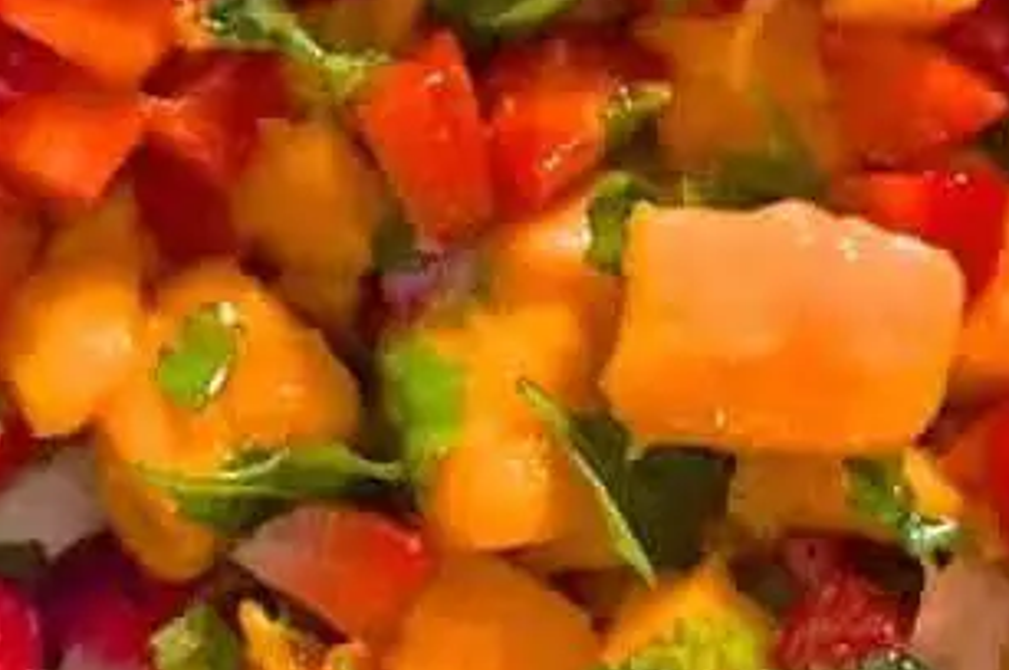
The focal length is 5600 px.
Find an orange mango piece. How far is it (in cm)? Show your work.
Position in the image: (780, 330)
Opposite edges: (622, 323), (954, 339)
Apparent size = sqrt((954 - 622)^2 + (339 - 323)^2) = 332 px
Real size ≈ 2.6 cm
Distance = focal length * real size / apparent size = 5600 * 2.6 / 332 = 43.9 cm
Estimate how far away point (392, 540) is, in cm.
45.3
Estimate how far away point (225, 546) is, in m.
0.459
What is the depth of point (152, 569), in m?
0.462
